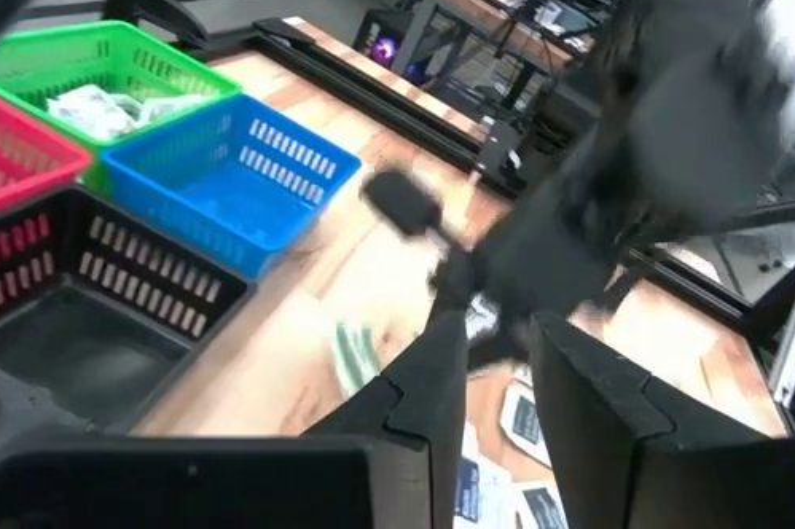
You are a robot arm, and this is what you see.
Would a person facing the camera need to reach to their right to get the blue bin located at (230, 176)?
Yes.
Between the green bin located at (45, 61) and the image centre, which has the larger pixel x-coordinate, the centre or the object?
The centre.
